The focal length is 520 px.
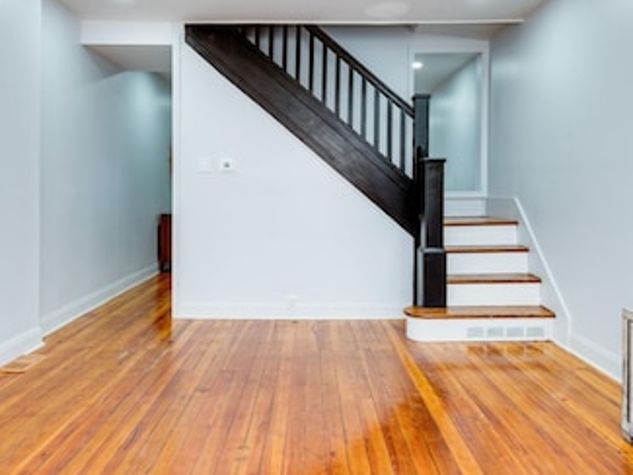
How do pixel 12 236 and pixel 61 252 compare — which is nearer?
pixel 12 236

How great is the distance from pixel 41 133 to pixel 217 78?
1.45 m

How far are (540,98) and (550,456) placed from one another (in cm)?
269

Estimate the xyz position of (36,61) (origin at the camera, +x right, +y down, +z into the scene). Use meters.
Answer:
(-1.89, -1.19, 3.35)

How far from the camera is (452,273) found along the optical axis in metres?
4.36

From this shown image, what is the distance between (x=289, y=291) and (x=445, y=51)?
2.86 metres

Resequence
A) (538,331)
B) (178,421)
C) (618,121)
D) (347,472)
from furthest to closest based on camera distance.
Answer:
(538,331), (618,121), (178,421), (347,472)

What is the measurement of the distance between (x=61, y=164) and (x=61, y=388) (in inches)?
74.5

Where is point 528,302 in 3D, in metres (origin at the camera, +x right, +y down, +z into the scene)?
(1.62, 0.48, 4.06)

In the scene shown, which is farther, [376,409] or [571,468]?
[376,409]

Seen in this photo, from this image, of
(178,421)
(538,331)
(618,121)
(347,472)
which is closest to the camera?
(347,472)

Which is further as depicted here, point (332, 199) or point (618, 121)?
point (332, 199)

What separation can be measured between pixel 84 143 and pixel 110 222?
0.91 meters

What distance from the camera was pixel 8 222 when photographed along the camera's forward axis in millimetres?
3129

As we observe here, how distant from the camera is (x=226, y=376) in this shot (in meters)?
3.08

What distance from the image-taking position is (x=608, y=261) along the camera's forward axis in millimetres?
3083

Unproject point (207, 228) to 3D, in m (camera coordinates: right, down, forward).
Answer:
(-0.95, -0.09, 4.46)

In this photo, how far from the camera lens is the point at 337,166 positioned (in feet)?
14.3

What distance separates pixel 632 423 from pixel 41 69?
13.5ft

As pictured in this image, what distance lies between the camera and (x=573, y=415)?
2.58 meters

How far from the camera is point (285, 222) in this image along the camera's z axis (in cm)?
447

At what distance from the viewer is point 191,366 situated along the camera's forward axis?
324cm

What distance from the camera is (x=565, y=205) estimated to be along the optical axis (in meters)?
3.57
